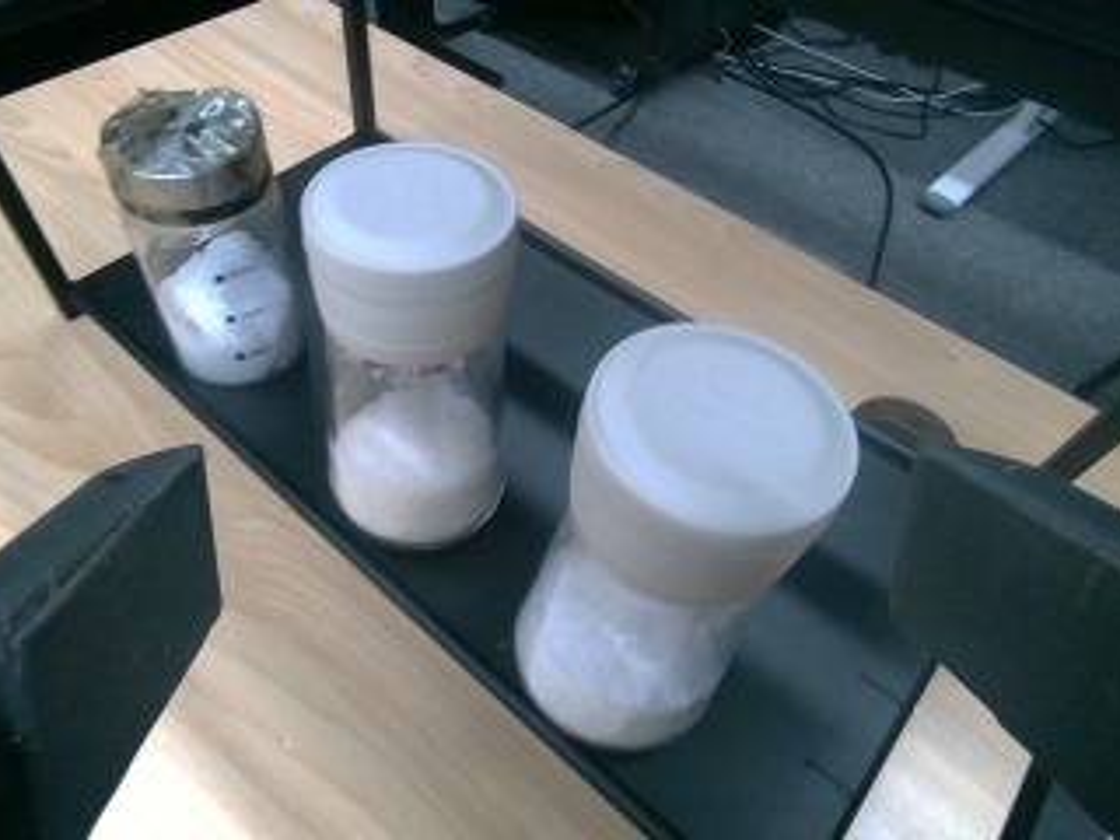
Pushing it away from the image centre, which direction does the metal-lidded jar seen at (204, 225) go: left or right? -> left
Would the white-capped shaker seen at (680, 526) lead if the white-capped shaker seen at (680, 526) and the metal-lidded jar seen at (204, 225) got reeled in toward the camera together? -> yes
For someone facing the camera, would it be right to tell them the metal-lidded jar seen at (204, 225) is on their right compared to the white-capped shaker seen at (680, 526)? -> yes
Of the metal-lidded jar seen at (204, 225) and the white-capped shaker seen at (680, 526), is the white-capped shaker seen at (680, 526) the one that isn't nearer the camera? -> no
